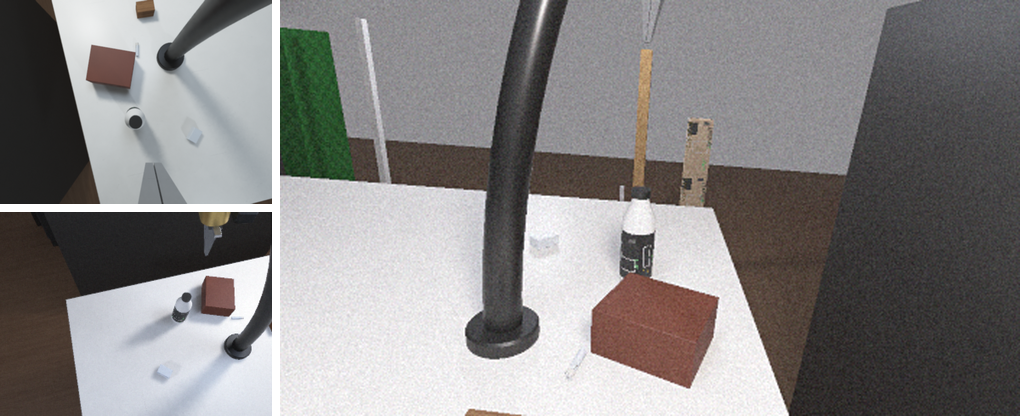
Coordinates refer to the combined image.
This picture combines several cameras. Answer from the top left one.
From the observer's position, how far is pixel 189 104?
0.470m

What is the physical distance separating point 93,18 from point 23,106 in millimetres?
538

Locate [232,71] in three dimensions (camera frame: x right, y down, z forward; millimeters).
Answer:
(338, -107, 474)

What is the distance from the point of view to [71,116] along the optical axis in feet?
3.720

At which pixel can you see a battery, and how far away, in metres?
[137,49], 0.451 metres

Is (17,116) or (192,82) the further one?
(17,116)

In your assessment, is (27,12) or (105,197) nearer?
(105,197)

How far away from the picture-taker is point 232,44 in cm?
47.3

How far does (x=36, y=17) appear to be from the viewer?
37.25 inches

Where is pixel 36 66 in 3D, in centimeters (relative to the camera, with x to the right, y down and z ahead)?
(-60.1, -21.5, 82.4)

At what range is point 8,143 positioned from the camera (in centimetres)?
54.1

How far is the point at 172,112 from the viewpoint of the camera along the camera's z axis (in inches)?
18.43

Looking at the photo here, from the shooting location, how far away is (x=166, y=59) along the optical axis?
433 mm

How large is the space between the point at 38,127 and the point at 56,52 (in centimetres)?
69.4

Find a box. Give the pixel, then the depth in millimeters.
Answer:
(110, 66), 395 millimeters

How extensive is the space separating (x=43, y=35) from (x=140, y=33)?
893 mm

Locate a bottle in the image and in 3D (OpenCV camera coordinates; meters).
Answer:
(135,119), at (-0.001, 0.038, 0.302)

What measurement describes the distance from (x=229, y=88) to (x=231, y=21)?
1.308 feet

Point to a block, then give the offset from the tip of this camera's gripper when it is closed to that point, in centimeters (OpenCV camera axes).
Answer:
(194, 134), offset (18.2, 6.5, 35.6)

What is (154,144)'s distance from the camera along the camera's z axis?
46.7cm

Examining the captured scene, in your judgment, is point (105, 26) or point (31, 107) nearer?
point (105, 26)
